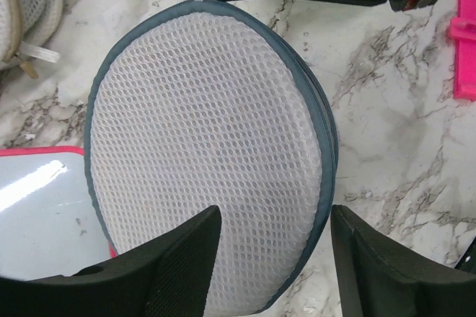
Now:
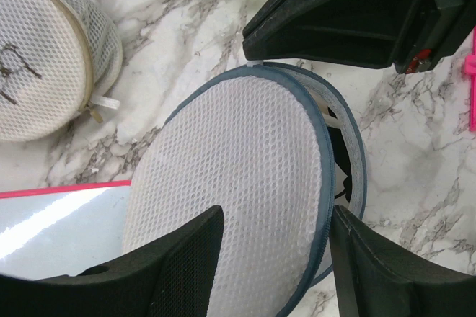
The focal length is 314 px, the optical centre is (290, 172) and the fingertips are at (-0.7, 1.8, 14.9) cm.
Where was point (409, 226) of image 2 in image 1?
[391, 198]
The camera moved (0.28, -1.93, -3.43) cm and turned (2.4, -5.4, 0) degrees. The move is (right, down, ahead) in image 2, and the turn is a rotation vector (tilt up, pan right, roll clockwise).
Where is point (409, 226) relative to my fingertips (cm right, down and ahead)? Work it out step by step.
In image 1: (391, 198)
Lens distortion: small
Corrected for the turn = (391, 198) rotated by (-2.4, 5.4, 0) degrees = (425, 212)
Shift in x = 425 - 409 = 16 px
Pixels from centre = 425 - 290 = 135 px
Depth = (focal length · move right - pixels from centre · move ahead) / shift = (314 · 0.28 - 135 · (-3.43)) / 16 = (87.92 - (-463.05)) / 16 = 550.97 / 16 = 34.4 cm
Right of the camera = (x - centre x) · depth / focal length = (409 - 290) · 34.4 / 314 = 13.0 cm
Down from the camera = (y - centre y) · depth / focal length = (226 - 172) · 34.4 / 314 = 5.9 cm
Offset = (right, down, depth) - fingertips = (13.0, 5.9, 34.4) - (-0.7, 1.8, 14.9) = (13.7, 4.1, 19.5) cm
Would the fingertips close on that exact spot? no
